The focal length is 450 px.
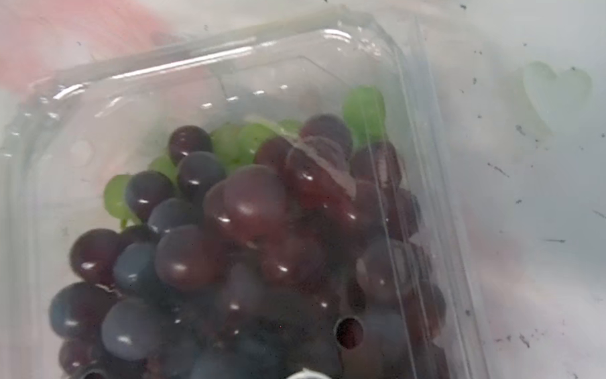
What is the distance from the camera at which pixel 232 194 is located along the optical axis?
0.14 m

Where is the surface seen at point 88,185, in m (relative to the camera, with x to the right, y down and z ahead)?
(-0.109, -0.002, 0.245)

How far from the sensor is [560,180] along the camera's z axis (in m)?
0.21

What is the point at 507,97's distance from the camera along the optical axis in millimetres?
218

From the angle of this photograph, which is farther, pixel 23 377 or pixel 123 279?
pixel 23 377

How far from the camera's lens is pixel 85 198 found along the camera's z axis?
244 millimetres

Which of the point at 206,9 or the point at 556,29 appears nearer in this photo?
the point at 556,29

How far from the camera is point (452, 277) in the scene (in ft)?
0.67

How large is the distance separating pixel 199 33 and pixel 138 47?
0.112 ft

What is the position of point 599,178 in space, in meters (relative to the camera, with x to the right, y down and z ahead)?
(0.142, -0.005, 0.203)

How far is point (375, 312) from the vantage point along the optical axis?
13.4cm

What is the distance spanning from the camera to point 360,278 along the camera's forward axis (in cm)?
13.9

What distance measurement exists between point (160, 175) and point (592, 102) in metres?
0.20

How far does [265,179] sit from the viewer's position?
0.458 ft

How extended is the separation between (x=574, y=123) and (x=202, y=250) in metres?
0.18

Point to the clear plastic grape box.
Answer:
(187,255)

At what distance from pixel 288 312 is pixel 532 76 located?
17.0 cm

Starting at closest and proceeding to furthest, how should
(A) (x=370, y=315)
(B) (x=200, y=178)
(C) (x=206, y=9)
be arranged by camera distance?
(A) (x=370, y=315) < (B) (x=200, y=178) < (C) (x=206, y=9)
